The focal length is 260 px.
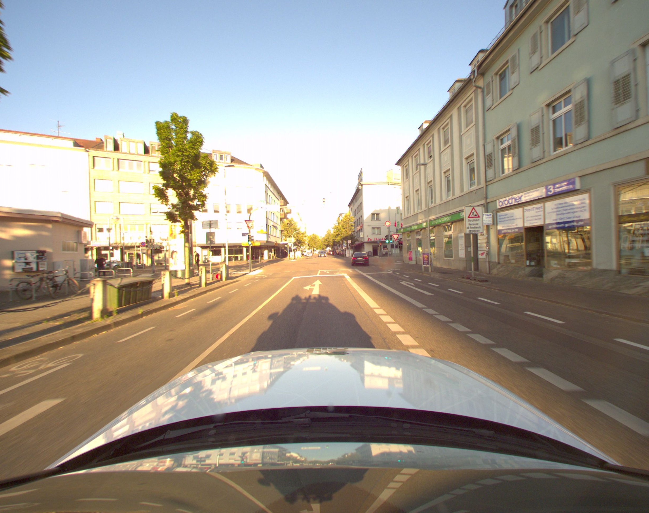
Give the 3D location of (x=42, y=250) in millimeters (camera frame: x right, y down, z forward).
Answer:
(-14871, -329, 13464)

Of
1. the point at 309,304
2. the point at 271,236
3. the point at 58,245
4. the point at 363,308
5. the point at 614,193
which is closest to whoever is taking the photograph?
the point at 363,308

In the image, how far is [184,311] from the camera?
7.65 m

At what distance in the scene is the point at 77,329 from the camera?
5.83 metres

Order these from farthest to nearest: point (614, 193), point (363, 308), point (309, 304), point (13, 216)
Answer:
point (13, 216), point (614, 193), point (309, 304), point (363, 308)

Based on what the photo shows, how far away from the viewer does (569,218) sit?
38.5 ft

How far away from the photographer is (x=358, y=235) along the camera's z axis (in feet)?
222

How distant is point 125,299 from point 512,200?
16214 millimetres

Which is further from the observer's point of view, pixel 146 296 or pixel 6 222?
pixel 6 222

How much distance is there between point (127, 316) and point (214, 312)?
2315 mm

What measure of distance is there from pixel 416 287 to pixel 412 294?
6.08 ft

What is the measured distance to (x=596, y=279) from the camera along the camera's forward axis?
8543 mm

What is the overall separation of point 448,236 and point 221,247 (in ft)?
116

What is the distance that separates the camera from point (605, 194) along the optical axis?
8160 millimetres

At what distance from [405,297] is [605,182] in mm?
7311

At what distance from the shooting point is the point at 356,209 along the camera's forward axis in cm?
6854

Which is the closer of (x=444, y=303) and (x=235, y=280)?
(x=444, y=303)

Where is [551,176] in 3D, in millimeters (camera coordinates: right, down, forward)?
(8934, -3120, 10035)

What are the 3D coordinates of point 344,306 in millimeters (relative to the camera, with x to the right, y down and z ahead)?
(548, 1336, 7075)

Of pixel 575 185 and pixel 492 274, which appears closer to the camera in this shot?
pixel 575 185

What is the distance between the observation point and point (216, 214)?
42.2 meters

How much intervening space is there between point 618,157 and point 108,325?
1499 centimetres

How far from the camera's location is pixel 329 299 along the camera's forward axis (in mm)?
7901
